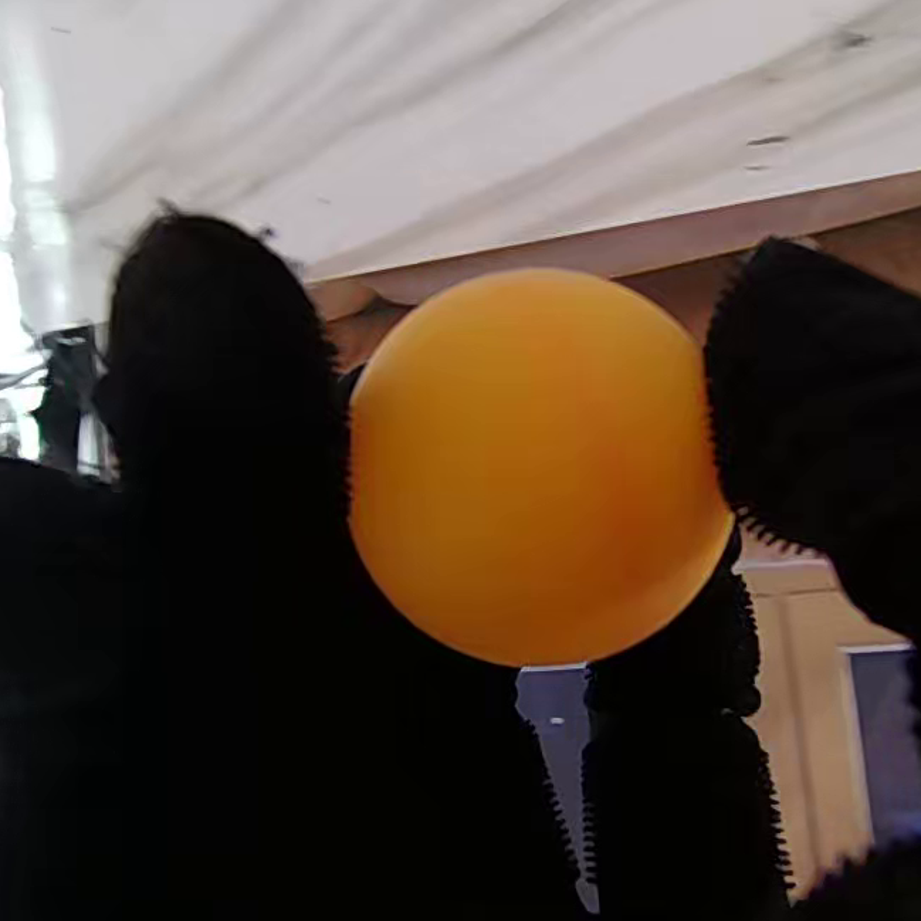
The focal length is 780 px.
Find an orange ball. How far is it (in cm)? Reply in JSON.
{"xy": [538, 504], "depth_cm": 8.6}
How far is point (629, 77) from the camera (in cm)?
27.4
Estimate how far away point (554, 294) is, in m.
0.094
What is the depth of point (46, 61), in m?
0.227
